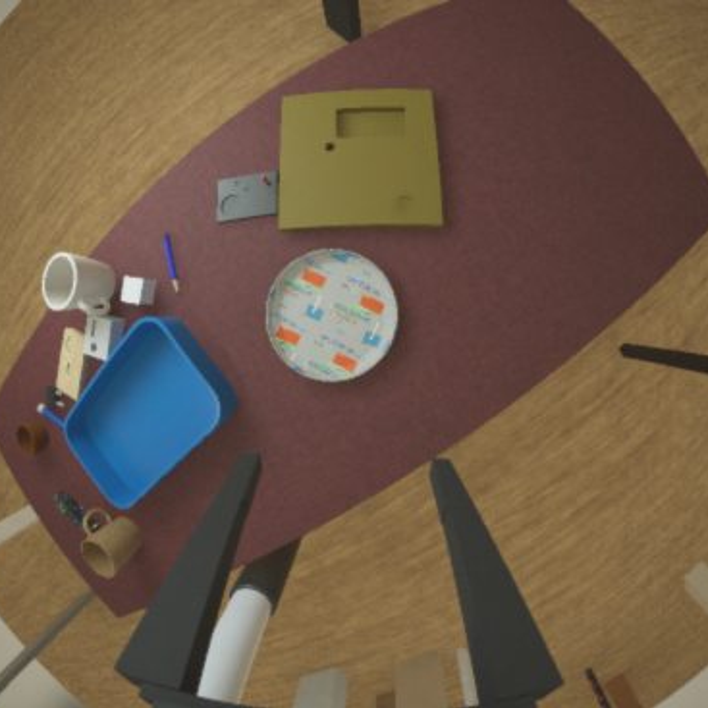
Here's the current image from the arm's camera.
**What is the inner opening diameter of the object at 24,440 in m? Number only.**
0.064

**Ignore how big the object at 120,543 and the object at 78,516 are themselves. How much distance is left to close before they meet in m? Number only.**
0.039

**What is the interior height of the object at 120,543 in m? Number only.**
0.101

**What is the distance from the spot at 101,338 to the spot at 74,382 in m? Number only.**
0.125

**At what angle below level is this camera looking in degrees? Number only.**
83

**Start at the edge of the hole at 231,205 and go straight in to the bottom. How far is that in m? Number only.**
0.006

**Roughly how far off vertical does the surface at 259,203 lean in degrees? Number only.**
89

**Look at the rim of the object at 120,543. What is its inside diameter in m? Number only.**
0.078

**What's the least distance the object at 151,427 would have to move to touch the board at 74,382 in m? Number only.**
0.021

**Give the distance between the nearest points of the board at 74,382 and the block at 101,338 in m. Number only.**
0.011

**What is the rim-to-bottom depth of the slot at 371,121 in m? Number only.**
0.014

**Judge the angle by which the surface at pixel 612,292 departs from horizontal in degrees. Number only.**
0

